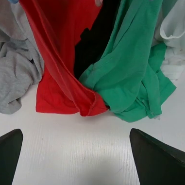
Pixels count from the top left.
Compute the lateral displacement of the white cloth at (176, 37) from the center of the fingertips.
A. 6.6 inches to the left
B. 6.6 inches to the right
B
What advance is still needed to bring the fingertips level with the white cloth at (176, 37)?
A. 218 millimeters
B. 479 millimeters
A
